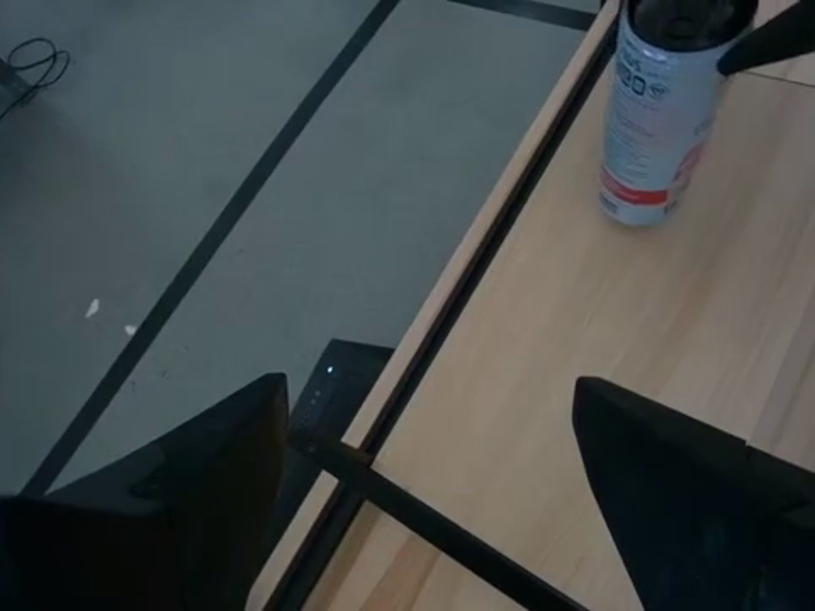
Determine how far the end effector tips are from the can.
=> It's 23cm.
